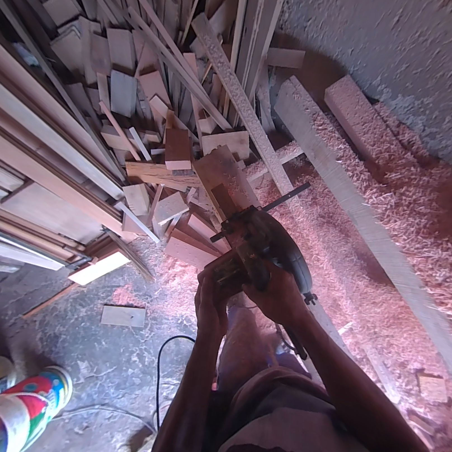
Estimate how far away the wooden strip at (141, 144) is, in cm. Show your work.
Edge pixels: (130, 127), (149, 161)
Physical size ≈ 22.5 cm
Apparent size = √((149 - 130)² + (161 - 127)²) = 39 px
Focal length ≈ 190 px
Depth = focal length × physical size / apparent size = 190 × 22.5 / 39 = 109.6 cm
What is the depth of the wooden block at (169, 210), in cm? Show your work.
Edge pixels: (153, 217), (184, 200)
Physical size ≈ 21.6 cm
Apparent size = √((184 - 153)² + (217 - 200)²) = 35 px
Depth = focal length × physical size / apparent size = 190 × 21.6 / 35 = 117.3 cm
